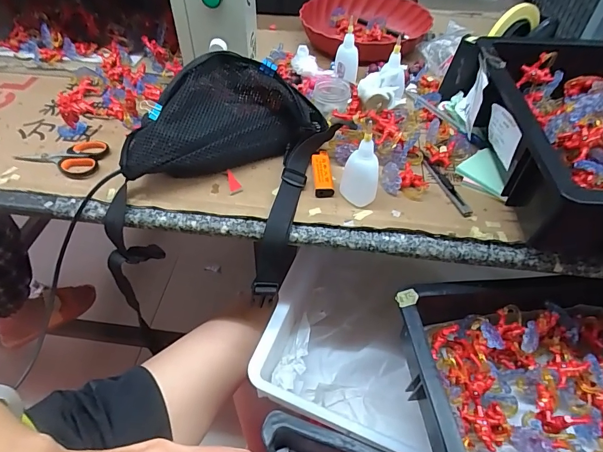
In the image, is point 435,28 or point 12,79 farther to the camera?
point 435,28

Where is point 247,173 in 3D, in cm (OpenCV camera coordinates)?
(-7.1, -6.8, 49.6)

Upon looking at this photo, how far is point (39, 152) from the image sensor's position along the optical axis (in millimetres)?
527

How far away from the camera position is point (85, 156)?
506 mm

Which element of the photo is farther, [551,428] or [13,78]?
[13,78]

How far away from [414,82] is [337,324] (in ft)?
1.379

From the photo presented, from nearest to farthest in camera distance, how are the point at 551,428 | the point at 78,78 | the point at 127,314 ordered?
the point at 551,428, the point at 78,78, the point at 127,314

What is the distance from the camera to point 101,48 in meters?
0.680

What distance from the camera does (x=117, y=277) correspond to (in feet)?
1.649

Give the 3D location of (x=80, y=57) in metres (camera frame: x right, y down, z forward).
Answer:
(-0.400, -0.305, 0.677)

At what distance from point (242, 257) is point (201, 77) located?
2.921ft

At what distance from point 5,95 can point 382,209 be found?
67.0 centimetres

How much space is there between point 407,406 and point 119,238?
1.495 feet

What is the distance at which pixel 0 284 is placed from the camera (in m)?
0.790

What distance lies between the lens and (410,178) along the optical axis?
47.3cm

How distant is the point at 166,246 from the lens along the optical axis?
1.300 metres

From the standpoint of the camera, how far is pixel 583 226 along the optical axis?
381 mm

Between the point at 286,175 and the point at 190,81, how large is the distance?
16.2cm

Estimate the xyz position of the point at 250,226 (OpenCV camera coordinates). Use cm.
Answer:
(-6.0, 0.1, 44.6)

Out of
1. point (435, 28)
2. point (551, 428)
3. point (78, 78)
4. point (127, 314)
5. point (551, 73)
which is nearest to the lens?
point (551, 428)

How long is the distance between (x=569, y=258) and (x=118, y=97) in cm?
64.9

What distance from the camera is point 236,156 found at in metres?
0.492

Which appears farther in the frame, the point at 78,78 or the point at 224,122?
the point at 78,78
